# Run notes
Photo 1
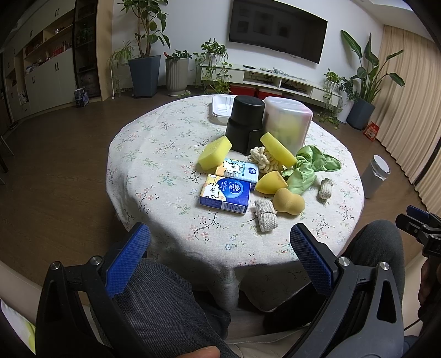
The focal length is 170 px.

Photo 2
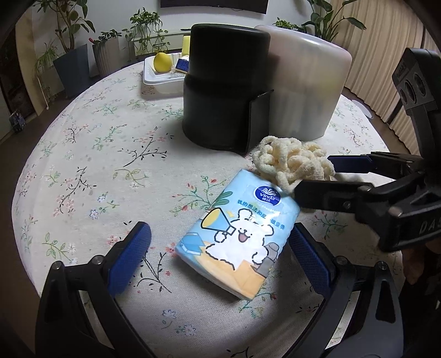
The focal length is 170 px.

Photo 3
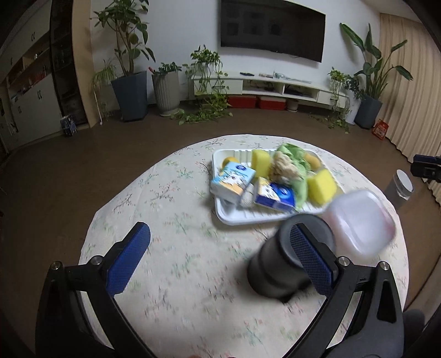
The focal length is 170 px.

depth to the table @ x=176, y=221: 28.5 centimetres
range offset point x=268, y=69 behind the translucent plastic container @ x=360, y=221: 161.5 centimetres
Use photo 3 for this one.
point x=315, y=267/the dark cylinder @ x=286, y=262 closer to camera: point x=315, y=267
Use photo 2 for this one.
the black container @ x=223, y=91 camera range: 12.5 centimetres
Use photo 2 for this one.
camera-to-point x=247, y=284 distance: 7.6 centimetres
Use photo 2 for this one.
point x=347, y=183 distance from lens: 7.8 centimetres
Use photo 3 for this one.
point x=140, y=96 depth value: 154.4 centimetres
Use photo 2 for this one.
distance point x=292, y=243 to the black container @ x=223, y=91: 12.6 centimetres
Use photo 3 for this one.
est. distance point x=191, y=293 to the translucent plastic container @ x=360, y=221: 23.7 centimetres
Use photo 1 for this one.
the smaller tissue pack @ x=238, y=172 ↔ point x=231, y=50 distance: 223.1 centimetres
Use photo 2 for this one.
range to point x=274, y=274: 10.2 centimetres
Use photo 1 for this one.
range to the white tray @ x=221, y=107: 58.2 centimetres
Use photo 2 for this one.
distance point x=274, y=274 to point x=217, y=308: 4.7 centimetres
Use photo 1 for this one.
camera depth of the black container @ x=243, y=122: 34.6 centimetres
